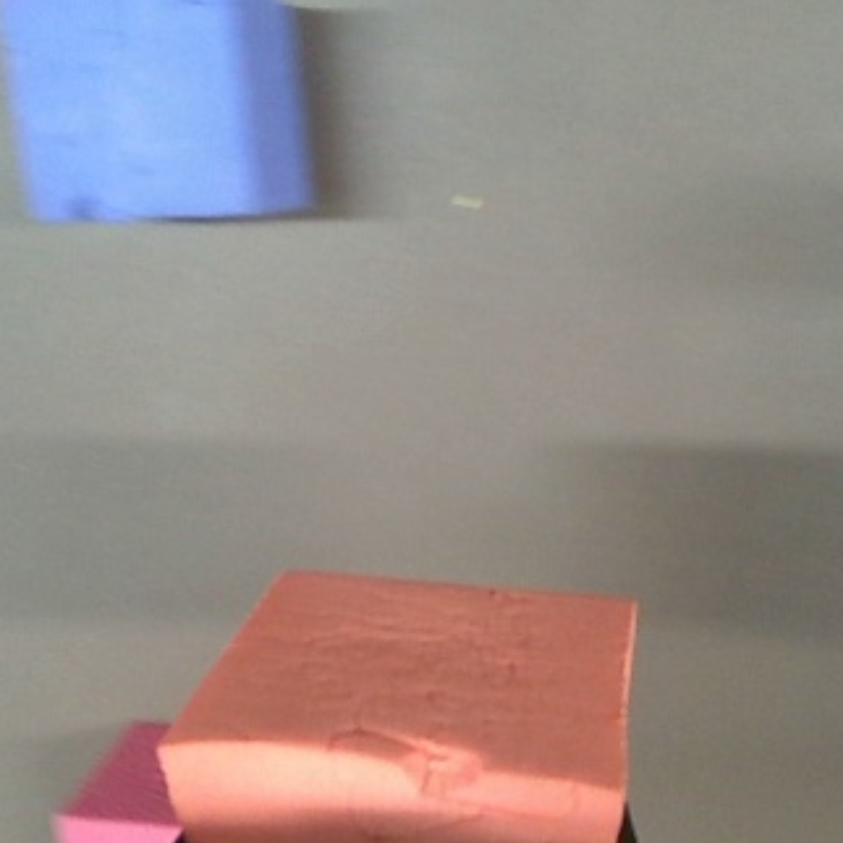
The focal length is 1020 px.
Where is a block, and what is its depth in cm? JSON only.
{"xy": [158, 85], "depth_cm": 25.5}
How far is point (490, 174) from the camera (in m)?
0.310
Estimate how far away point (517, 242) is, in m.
0.316
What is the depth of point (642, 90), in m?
0.298
